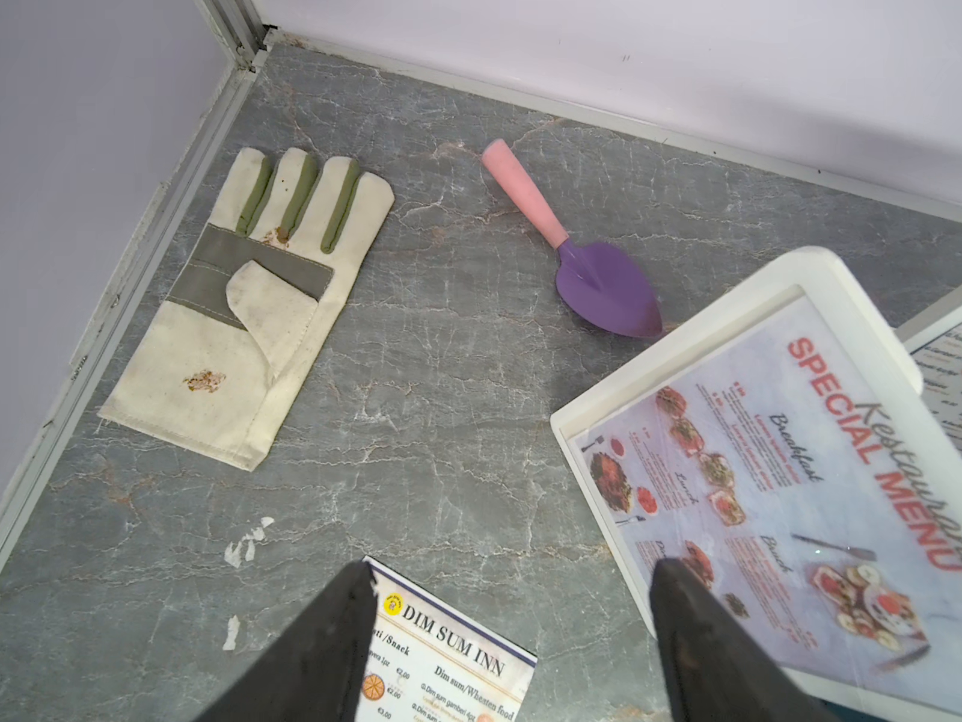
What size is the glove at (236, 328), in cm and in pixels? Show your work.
Actual span: about 24.5 cm
Opposite edges: (177, 444), (318, 170)
Span in the image = sqrt((318 - 177)^2 + (444 - 170)^2) = 308 px
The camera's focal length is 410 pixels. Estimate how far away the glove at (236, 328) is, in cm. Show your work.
Depth = focal length * actual span / span in the image = 410 * 24.5 / 308 = 32.6 cm
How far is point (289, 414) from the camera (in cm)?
32.0
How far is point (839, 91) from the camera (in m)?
0.373
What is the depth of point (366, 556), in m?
0.297
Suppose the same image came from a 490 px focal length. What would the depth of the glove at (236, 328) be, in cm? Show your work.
Depth = focal length * actual span / span in the image = 490 * 24.5 / 308 = 39.0 cm
